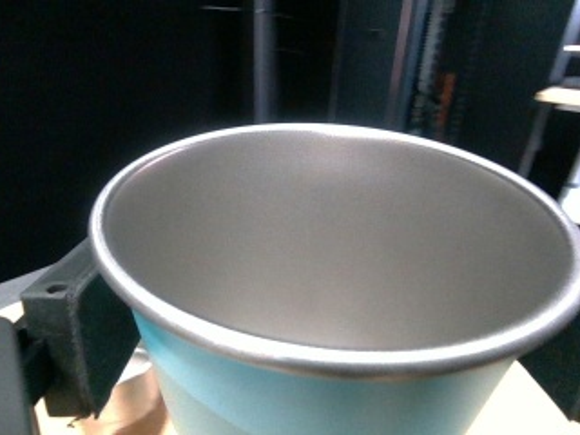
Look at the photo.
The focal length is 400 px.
(1) Kindly provide the distance between the spot at pixel [336, 57] and the spot at pixel [537, 67]. Measure in feet. Number only.
Solution: 2.4
(2) Give me the range from the camera to the spot at pixel [328, 35]. Measure in feet. Number only.
Solution: 4.4
(3) Q: distance between the spot at pixel [553, 171] and the spot at pixel [468, 131]? Measure in feet. Number only.
Solution: 1.2
(4) Depth of the spot at pixel [553, 171] from the viewer? Measure in feet. Number only.
Solution: 5.2
(5) What depth would a depth sensor at the camera report for the spot at pixel [537, 67]? Measure in feet. Number only.
Solution: 4.7
